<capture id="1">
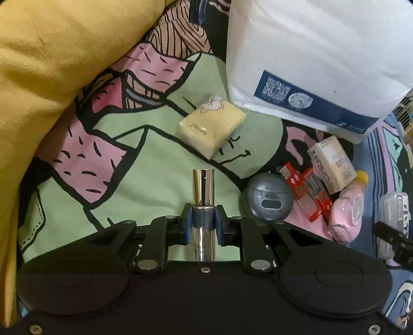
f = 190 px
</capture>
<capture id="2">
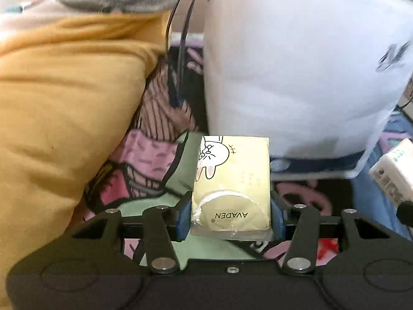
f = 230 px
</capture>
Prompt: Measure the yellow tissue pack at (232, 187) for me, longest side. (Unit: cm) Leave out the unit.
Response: 6.6

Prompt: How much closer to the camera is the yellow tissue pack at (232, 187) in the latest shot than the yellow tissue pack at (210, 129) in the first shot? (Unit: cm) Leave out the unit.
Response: 8.2

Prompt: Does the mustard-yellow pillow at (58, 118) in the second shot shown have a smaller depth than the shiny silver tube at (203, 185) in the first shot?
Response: No

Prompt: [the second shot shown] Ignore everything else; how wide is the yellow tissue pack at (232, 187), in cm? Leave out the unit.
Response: 4.5

